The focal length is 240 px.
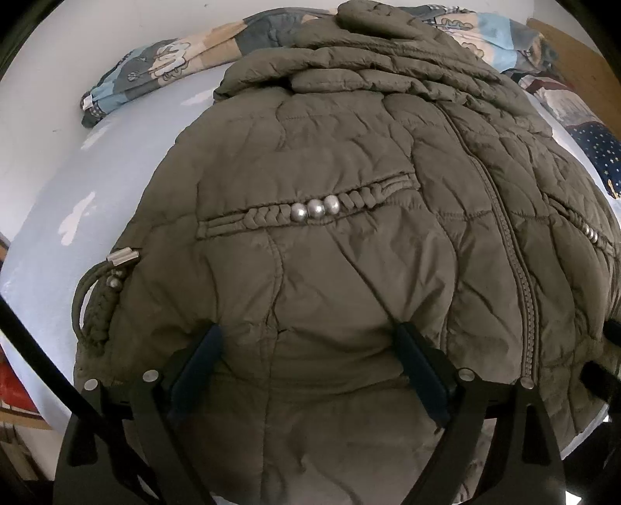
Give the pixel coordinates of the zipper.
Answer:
(520,272)

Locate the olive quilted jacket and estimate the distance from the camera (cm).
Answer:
[349, 233], 12.1 cm

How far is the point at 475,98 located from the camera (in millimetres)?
179

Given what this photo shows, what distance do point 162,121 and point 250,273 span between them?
0.382 metres

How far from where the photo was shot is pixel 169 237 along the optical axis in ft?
0.412

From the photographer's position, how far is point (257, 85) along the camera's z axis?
21.2cm

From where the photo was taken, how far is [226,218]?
0.428 ft

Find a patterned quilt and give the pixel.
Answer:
(163,66)

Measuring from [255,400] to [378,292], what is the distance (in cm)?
7.3

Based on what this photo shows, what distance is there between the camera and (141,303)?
10.3 centimetres

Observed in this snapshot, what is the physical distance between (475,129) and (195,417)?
0.963 ft

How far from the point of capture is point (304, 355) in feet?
0.319

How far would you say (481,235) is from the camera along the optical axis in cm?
10.9

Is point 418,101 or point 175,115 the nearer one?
point 418,101

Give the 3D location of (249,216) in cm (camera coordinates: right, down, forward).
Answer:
(-3.3, -2.3, 12.8)

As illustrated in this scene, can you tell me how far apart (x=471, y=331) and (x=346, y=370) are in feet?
0.204

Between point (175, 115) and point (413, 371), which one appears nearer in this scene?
point (413, 371)

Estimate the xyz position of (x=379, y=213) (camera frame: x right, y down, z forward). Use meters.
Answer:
(0.038, -0.025, 0.124)

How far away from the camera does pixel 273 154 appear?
0.148 meters
